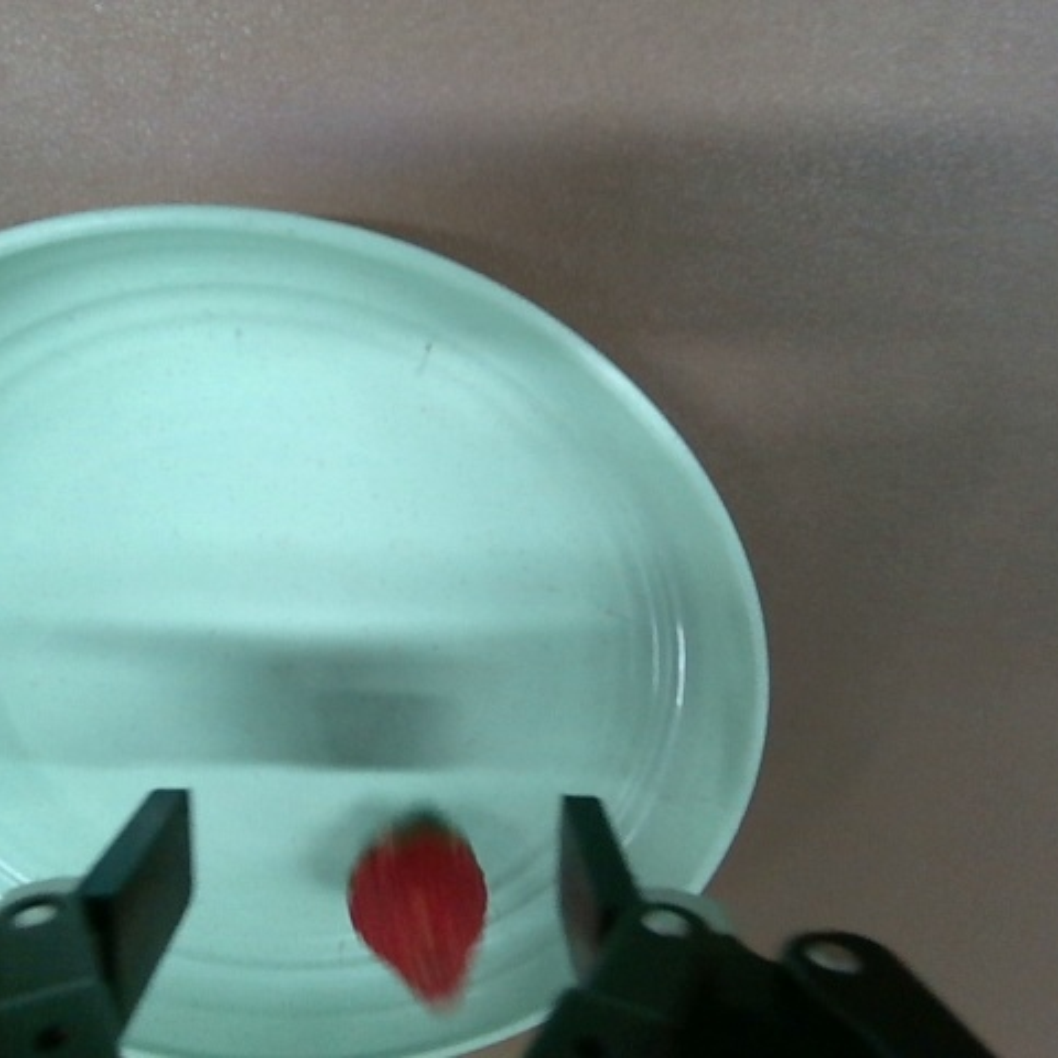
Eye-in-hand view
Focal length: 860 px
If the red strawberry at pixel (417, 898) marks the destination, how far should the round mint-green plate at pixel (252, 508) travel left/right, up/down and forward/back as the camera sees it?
0.032 metres right, 0.086 metres down and 0.024 metres forward
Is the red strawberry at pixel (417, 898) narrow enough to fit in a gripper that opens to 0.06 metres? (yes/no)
Yes
